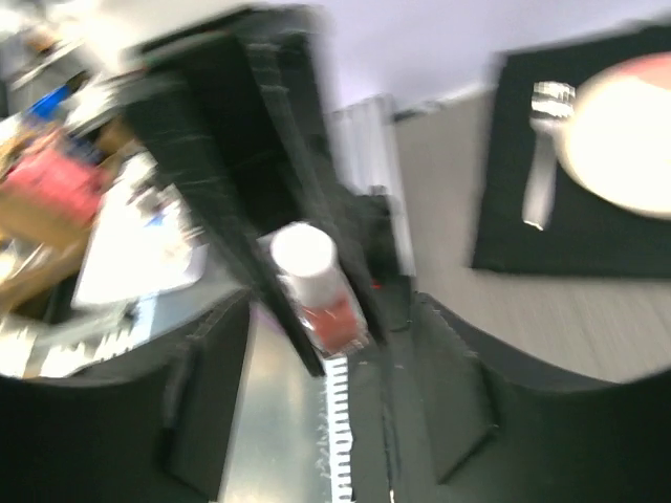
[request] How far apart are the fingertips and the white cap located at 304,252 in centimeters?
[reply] 3.8
